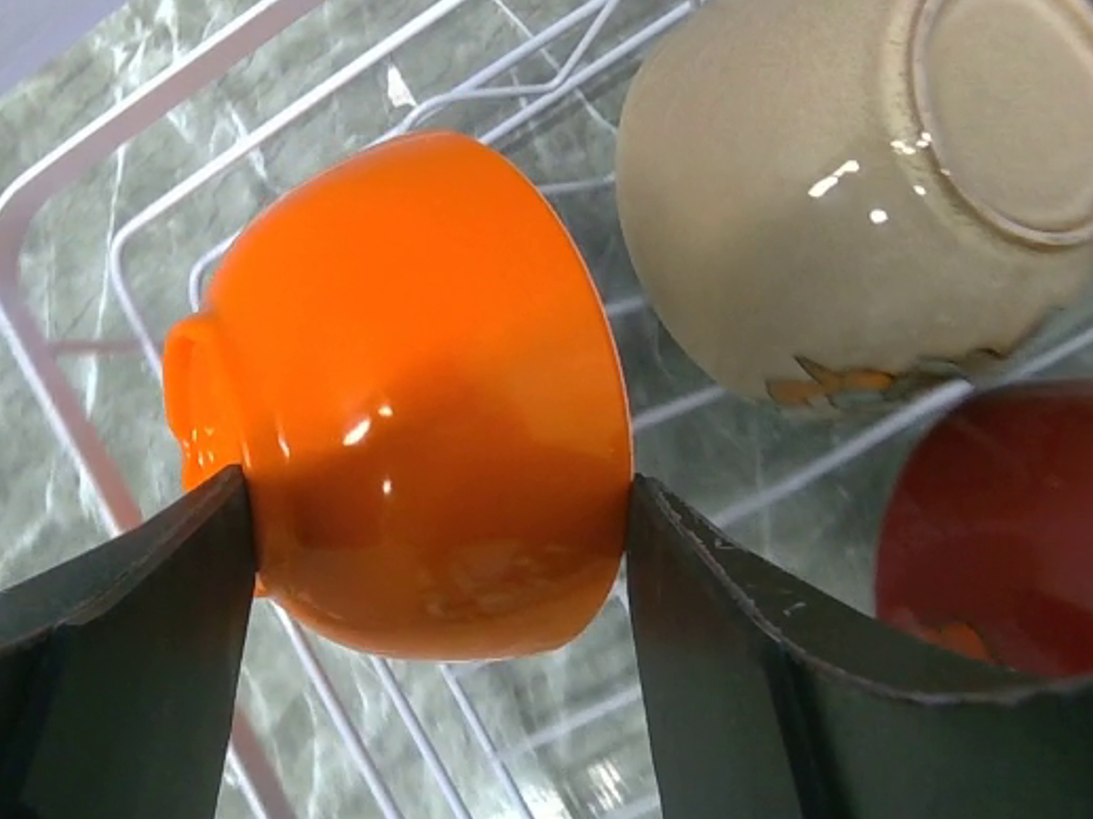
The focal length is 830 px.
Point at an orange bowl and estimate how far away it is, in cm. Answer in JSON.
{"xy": [412, 400], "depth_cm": 13.2}
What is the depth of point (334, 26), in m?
0.294
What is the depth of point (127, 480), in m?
0.309
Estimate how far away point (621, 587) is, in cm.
27.2
